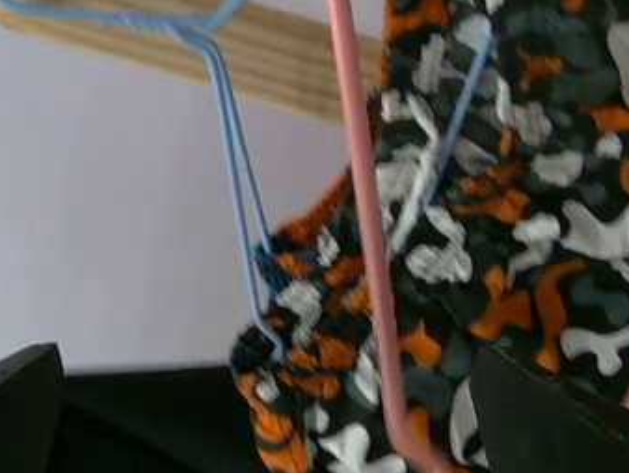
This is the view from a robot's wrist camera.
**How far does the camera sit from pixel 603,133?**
roughly 327 mm

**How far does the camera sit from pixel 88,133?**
roughly 856 mm

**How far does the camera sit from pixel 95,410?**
roughly 498 mm

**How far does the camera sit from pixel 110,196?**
roughly 866 mm

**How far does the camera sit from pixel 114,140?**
roughly 866 mm

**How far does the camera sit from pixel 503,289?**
roughly 348 mm

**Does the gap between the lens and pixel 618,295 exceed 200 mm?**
yes

